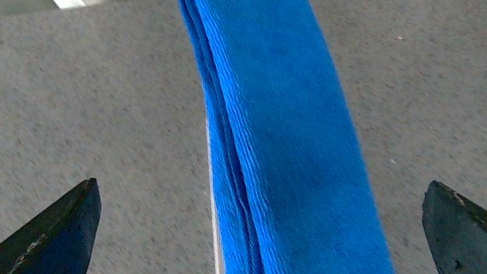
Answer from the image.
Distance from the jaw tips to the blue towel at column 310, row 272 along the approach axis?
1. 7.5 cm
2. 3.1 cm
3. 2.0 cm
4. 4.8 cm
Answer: 4
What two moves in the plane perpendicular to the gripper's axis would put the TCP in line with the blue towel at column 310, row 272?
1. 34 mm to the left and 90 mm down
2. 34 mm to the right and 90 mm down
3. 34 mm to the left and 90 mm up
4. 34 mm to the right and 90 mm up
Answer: 2
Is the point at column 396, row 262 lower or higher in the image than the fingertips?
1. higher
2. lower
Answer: 2
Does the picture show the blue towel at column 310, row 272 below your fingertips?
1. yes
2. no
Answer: 1
